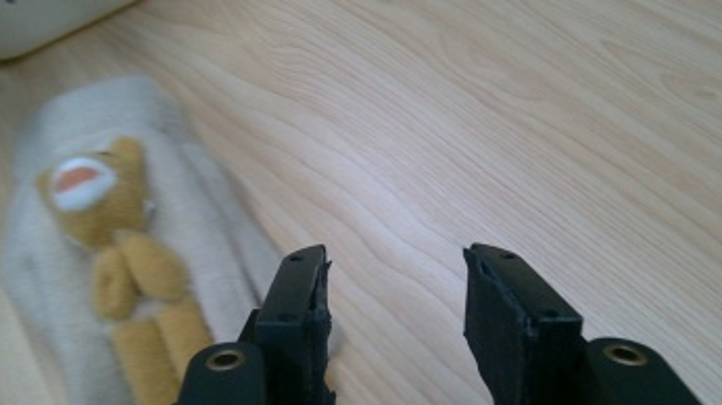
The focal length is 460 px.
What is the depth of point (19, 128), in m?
0.27
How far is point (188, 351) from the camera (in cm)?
16.4
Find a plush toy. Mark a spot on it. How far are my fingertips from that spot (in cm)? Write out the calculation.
Where the fingertips would meet: at (396, 276), depth ~ 11.2 cm
Plush toy: at (92, 186), depth ~ 16.5 cm
Ahead = object depth - fingertip depth = 16.5 - 11.2 = 5.3 cm
Right of the fingertips ~ -10.6 cm
Down from the fingertips ~ -3.0 cm
Total distance = sqrt(ahead**2 + right**2 + down**2) = sqrt(5.3**2 + (-10.6)**2 + (-3.0)**2) = 12.2 cm
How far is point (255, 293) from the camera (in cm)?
18.5
